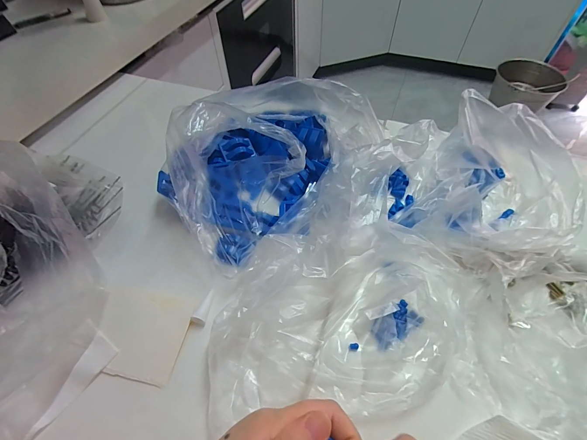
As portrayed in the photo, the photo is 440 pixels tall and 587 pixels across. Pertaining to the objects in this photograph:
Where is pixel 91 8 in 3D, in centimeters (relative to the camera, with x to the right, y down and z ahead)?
(-36.9, -38.7, 54.1)

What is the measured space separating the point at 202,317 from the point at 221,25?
83.3 cm

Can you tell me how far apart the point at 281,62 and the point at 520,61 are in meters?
1.158

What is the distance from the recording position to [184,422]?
246 millimetres

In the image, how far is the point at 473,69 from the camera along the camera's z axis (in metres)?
1.726

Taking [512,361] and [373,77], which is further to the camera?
[373,77]

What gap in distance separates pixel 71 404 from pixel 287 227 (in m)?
0.246

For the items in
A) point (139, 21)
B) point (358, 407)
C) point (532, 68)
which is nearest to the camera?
point (358, 407)

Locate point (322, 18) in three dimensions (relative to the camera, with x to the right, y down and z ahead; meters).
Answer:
(0.153, -1.065, 1.565)

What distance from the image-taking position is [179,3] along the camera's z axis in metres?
0.668

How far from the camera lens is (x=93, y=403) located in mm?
256

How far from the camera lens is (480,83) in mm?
1711

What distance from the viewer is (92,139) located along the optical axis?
0.488 meters

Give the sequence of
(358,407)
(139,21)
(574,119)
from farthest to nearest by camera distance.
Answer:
1. (574,119)
2. (139,21)
3. (358,407)

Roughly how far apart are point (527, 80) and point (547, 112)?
1.450 feet

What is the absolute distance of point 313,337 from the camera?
269 mm

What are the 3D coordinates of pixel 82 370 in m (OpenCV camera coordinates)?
(-0.189, 0.135, 0.265)

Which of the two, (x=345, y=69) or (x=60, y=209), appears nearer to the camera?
(x=60, y=209)

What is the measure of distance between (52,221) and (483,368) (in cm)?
39.2

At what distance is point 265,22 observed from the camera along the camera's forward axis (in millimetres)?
1034

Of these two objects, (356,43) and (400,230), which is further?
(356,43)

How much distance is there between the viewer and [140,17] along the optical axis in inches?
24.02

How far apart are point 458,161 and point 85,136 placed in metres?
0.543
